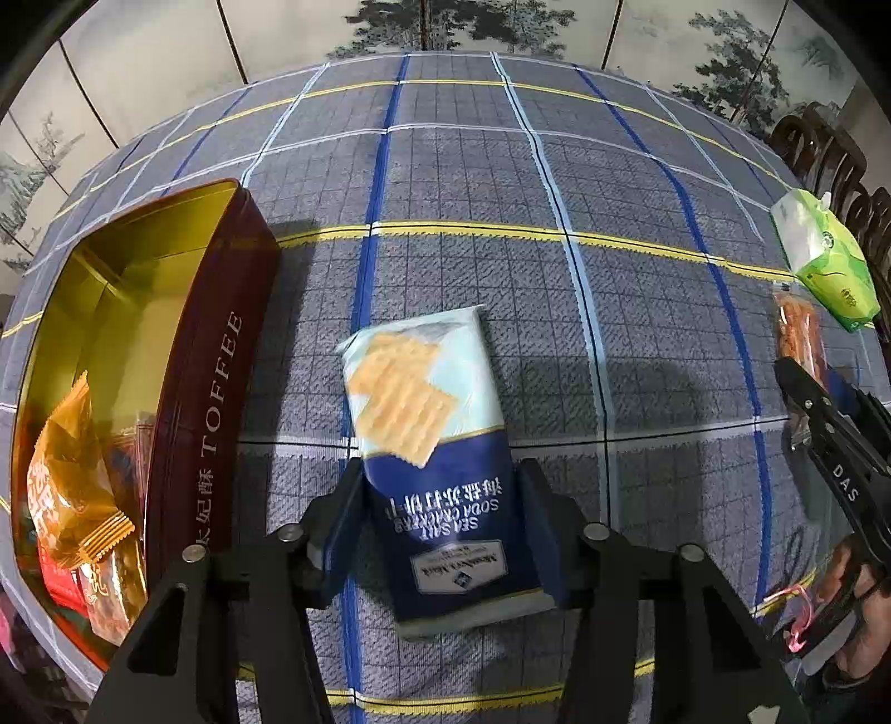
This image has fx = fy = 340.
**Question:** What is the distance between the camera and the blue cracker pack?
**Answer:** approx. 102 millimeters

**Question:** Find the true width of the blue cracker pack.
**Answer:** approx. 47 millimeters

